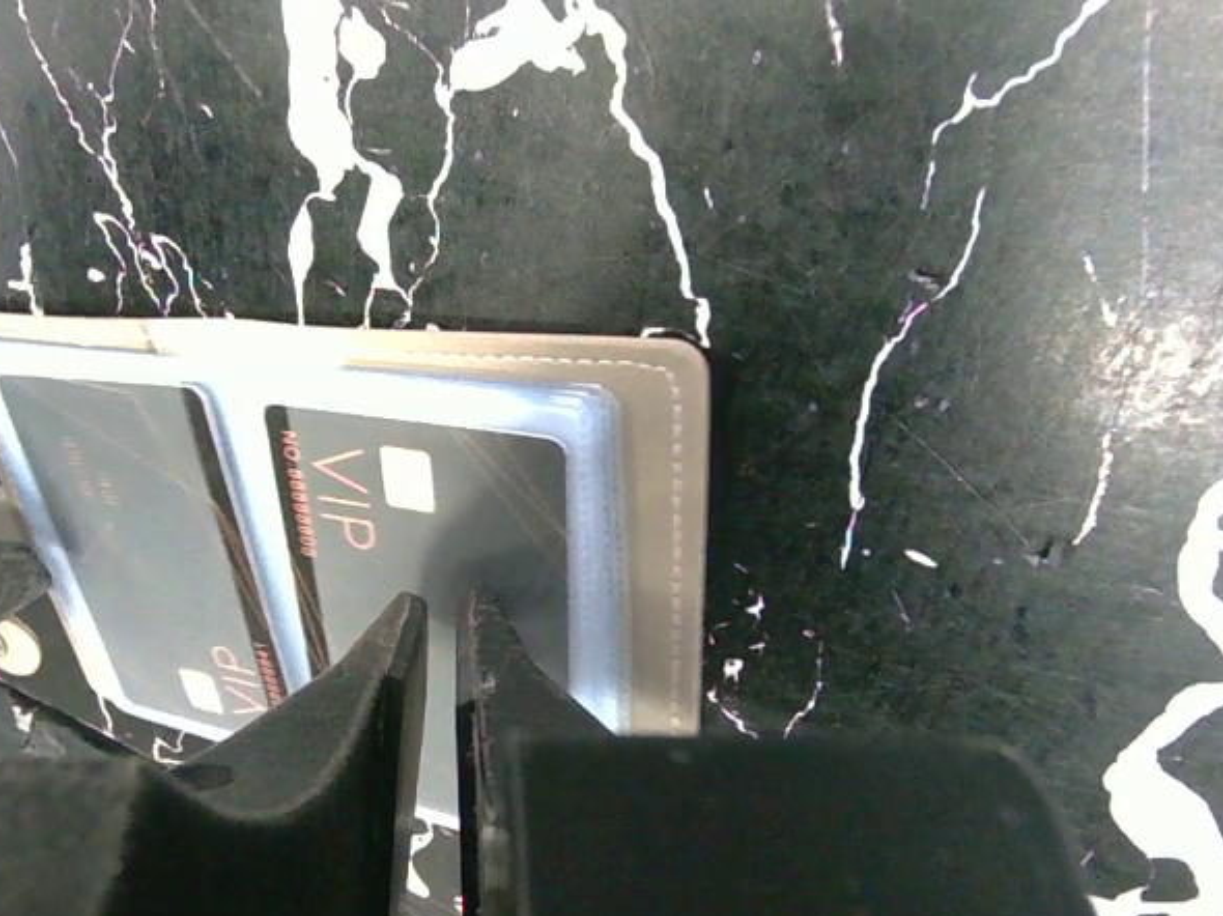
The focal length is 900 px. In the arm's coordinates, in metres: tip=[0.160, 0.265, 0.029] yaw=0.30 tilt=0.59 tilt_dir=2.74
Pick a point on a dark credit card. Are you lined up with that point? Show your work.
Dark credit card: at (425, 506)
Going straight down, the gripper lands at: (458, 589)
Error right in the picture ~ -0.007 m
Error up in the picture ~ 0.015 m
Picture right, in the arm's axes = (cos(yaw), sin(yaw)) = (cos(0.30), sin(0.30)) = (0.955, 0.296)
Picture up, in the arm's axes = (-sin(yaw), cos(yaw)) = (-0.296, 0.955)
Move = error right * picture right + error up * picture up = -0.007 * (0.955, 0.296) + 0.015 * (-0.296, 0.955) = (-0.011, 0.012) m
New position = tip + move = (0.160, 0.265) + (-0.011, 0.012) = (0.149, 0.277) m
Distance to move = sqrt((-0.011)**2 + 0.012**2) = 0.016 m
Lined up (within 0.02 m)? 0.016 < 0.02, so yes
